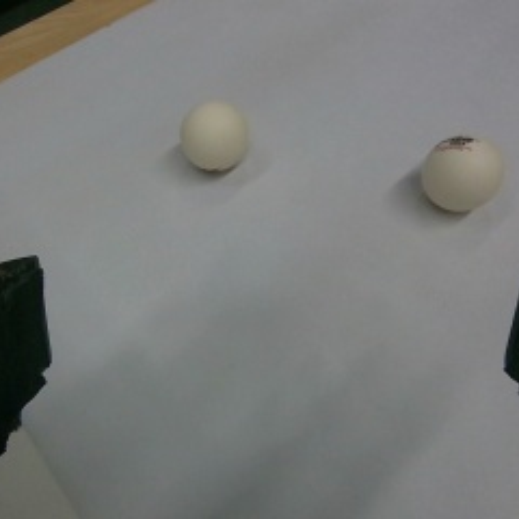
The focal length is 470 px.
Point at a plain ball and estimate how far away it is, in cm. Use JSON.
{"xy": [213, 137], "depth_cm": 26.1}
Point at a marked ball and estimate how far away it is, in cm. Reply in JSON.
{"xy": [461, 171], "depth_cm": 23.3}
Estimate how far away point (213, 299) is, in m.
0.24
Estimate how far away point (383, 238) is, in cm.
25.4
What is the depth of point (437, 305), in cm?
23.1
